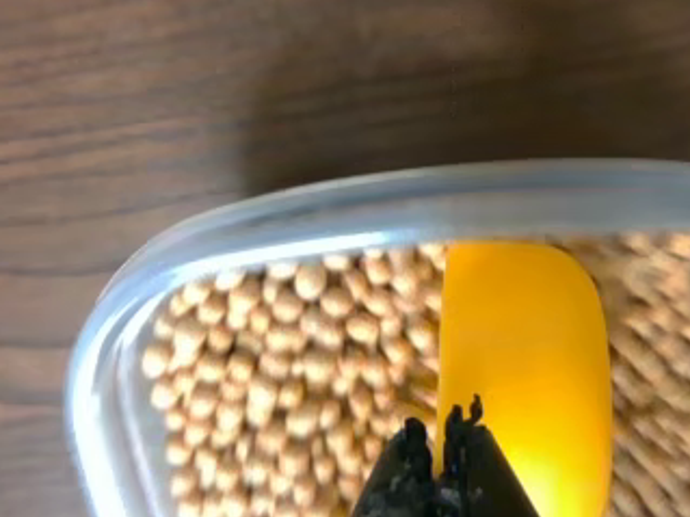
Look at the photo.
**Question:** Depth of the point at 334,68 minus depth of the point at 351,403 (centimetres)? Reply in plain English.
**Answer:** About 3.4 cm further away.

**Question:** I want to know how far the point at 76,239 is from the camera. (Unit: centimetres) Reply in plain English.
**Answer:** The depth is 21.7 cm.

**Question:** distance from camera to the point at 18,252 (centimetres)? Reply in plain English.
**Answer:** About 22.1 cm from the camera.

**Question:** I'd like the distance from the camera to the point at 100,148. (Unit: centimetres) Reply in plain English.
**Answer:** It's roughly 20.6 cm from the lens.

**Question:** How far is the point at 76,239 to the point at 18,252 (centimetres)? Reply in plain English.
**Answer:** roughly 1.9 cm

